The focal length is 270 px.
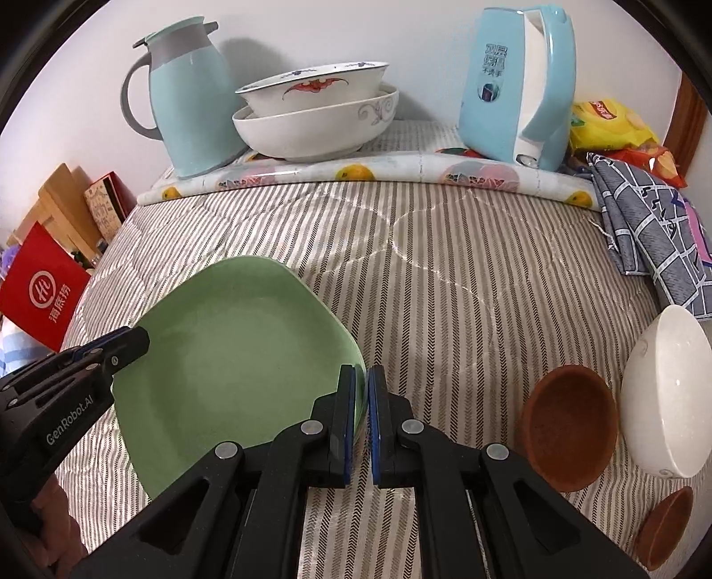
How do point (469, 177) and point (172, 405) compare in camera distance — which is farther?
point (469, 177)

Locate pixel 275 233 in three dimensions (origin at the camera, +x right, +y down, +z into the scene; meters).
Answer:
(-0.075, -0.061, 0.224)

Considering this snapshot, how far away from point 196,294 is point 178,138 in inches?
10.66

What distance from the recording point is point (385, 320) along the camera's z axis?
0.17 m

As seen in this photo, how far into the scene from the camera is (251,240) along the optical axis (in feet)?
0.73

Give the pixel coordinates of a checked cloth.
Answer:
[659,232]

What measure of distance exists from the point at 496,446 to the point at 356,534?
0.10m

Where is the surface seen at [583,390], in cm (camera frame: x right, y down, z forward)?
(12.8, 5.0, 11.3)

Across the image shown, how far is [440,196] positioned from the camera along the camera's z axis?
0.770 ft

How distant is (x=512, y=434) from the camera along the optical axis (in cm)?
12.8

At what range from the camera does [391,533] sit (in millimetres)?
106

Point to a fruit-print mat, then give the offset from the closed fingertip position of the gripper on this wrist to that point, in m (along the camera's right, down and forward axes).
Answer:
(401, 172), offset (0.036, -0.160, 0.105)

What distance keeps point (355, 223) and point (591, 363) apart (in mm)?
216

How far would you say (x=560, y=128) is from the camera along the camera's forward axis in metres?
0.19

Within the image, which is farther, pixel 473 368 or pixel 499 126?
pixel 499 126

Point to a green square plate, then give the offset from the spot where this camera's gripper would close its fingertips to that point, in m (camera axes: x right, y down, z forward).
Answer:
[240,356], offset (-0.072, -0.005, 0.019)

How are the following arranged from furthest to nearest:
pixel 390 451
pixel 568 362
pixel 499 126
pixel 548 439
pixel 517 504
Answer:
pixel 499 126
pixel 568 362
pixel 548 439
pixel 390 451
pixel 517 504

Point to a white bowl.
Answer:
(668, 392)

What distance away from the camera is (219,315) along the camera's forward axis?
155 mm

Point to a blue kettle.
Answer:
[516, 85]

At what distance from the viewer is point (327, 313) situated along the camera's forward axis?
0.430 feet

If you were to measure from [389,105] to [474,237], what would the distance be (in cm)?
15.9
